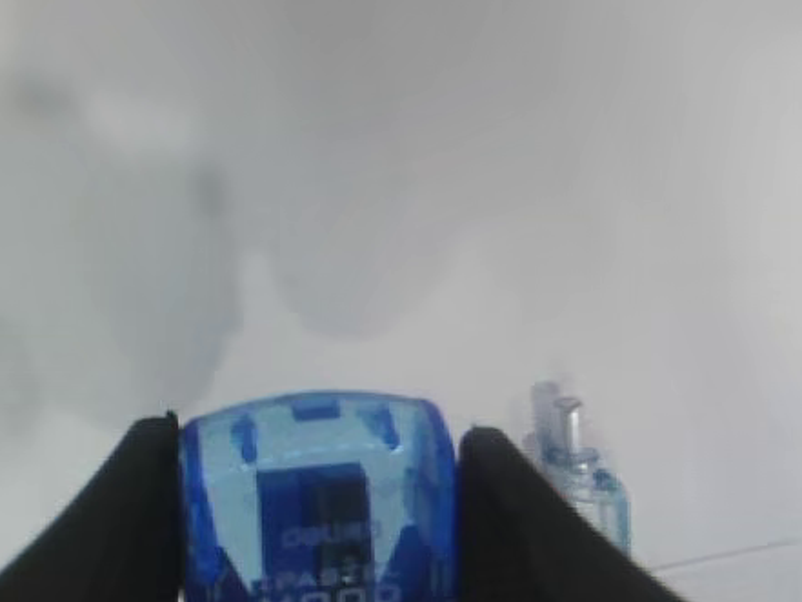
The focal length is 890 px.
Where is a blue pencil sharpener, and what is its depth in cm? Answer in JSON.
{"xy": [315, 493], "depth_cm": 10.0}
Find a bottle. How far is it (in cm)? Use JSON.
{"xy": [575, 466], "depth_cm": 18.2}
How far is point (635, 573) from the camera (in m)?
0.083
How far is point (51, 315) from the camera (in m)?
0.166
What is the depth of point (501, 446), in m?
0.111
